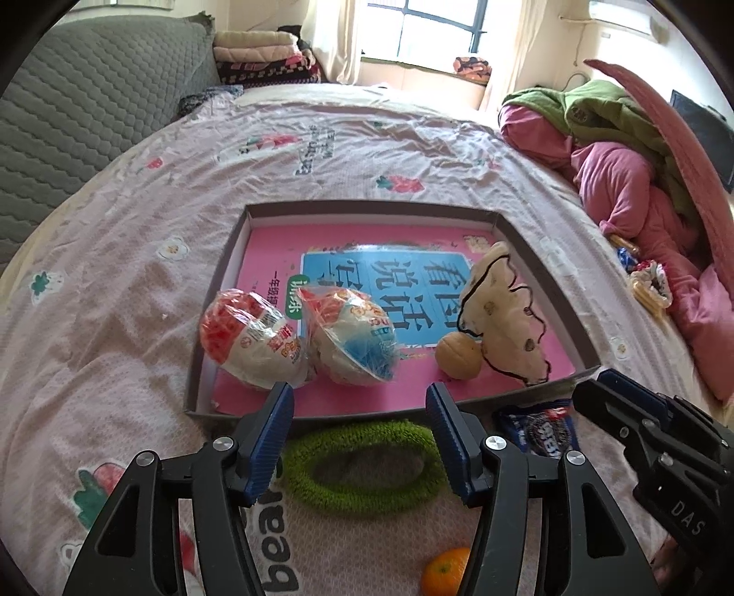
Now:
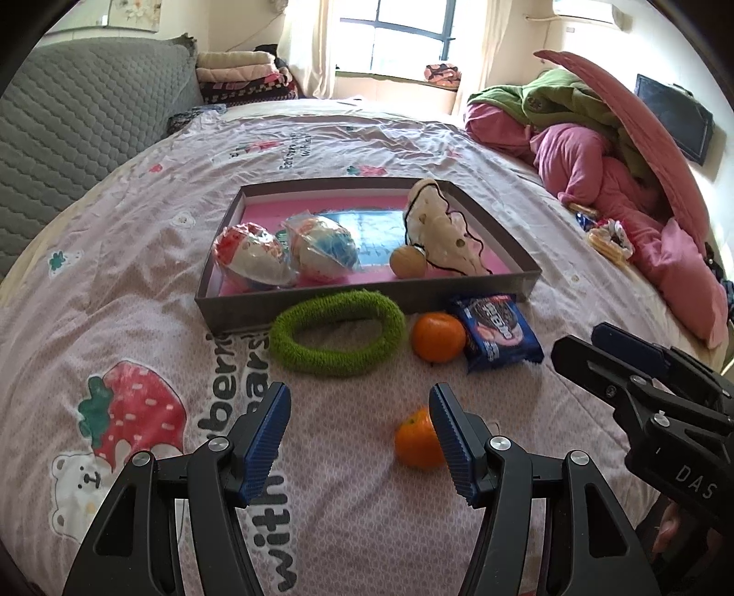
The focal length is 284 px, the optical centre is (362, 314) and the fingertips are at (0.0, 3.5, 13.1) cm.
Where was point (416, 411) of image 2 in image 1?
[448, 549]
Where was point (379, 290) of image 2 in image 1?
[424, 416]
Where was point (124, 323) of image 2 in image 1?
[107, 401]
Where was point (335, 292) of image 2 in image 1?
[368, 422]
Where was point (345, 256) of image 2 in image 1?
[384, 366]
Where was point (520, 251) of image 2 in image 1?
[578, 328]
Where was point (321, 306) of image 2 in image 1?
[351, 442]
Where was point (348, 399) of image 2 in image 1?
[376, 540]
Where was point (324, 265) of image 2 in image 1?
[354, 375]
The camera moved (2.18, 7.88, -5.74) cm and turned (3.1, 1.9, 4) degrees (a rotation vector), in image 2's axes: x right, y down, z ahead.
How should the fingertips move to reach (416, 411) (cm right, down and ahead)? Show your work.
In image 1: (448, 549)
Lens distortion: too large to triangulate
Estimated depth ≈ 15.8 cm
Right of the camera ≈ 3.2 cm
Down from the camera ≈ 5.7 cm
From the fingertips = (right, down, depth) − fingertips = (3.2, 5.7, 15.8) − (0.0, 3.5, 13.1) = (3.2, 2.2, 2.7) cm
Is that point where the fingertips would close? no
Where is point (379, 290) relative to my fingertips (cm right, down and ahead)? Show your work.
In image 1: (424, 416)
Lens distortion: small
With the camera's turn undone = (424, 416) rotated by (-3.1, -1.9, -4) degrees = (423, 429)
Parallax in y = 429 − 290 = 139 px
Pixels from centre = 429 − 314 = 115 px
Depth = (focal length × move down − pixels from centre × move ahead) ÷ parallax = (284 × 7.88 − 115 × (-5.74)) ÷ 139 = (2237.92 − (-660.1)) ÷ 139 = 2898.02 ÷ 139 = 20.8 cm
Right of the camera = (x − centre x) × depth ÷ focal length = (379 − 362) × 20.8 ÷ 284 = 1.2 cm
Down from the camera = (y − centre y) × depth ÷ focal length = (290 − 314) × 20.8 ÷ 284 = -1.8 cm
From the fingertips = (right, down, depth) − fingertips = (1.2, -1.8, 20.8) − (0.0, 3.5, 13.1) = (1.2, -5.3, 7.7) cm
Is that point where the fingertips would close? no
